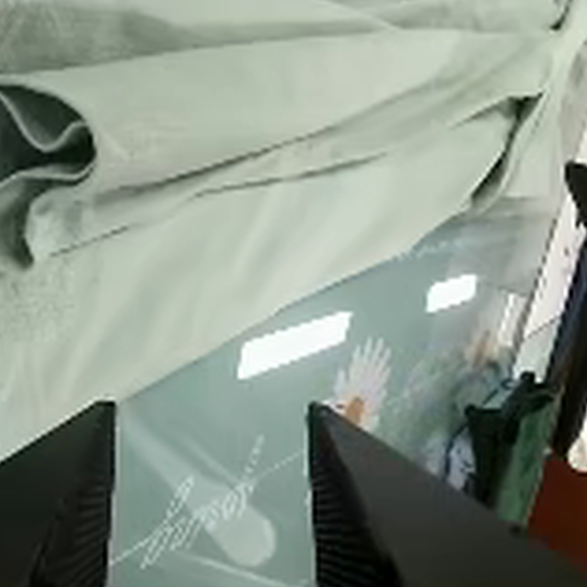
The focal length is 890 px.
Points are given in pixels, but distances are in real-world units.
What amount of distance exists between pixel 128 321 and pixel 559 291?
2.810 feet

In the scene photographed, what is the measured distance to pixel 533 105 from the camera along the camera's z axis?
2.323 feet

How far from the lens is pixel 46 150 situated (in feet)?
0.80

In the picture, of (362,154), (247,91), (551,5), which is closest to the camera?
(247,91)

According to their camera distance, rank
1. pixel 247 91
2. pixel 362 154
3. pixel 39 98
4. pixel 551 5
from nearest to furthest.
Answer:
pixel 39 98, pixel 247 91, pixel 362 154, pixel 551 5

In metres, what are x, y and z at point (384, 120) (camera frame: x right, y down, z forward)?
(0.047, -0.090, 0.472)

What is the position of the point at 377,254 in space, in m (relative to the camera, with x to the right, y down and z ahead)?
(0.048, -0.022, 0.517)

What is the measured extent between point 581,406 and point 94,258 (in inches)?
45.74

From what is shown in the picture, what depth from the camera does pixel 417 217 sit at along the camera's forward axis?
0.56 metres

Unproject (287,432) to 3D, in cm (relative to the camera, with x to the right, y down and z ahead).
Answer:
(-0.3, 7.6, 48.8)

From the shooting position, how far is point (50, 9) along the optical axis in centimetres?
24.5

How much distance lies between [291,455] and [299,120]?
0.676 ft

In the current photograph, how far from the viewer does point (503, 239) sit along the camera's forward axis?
0.78 metres

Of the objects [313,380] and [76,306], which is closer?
[76,306]

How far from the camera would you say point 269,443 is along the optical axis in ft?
1.54

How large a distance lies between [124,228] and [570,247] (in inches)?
33.70

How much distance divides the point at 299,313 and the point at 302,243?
1.66 inches

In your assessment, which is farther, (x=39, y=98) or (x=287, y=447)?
(x=287, y=447)

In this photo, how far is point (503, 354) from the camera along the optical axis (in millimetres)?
925

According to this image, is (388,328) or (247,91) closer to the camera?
(247,91)

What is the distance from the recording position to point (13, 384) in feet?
0.91

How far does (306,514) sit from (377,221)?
18.5 cm

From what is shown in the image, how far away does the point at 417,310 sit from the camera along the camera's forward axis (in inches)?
24.81
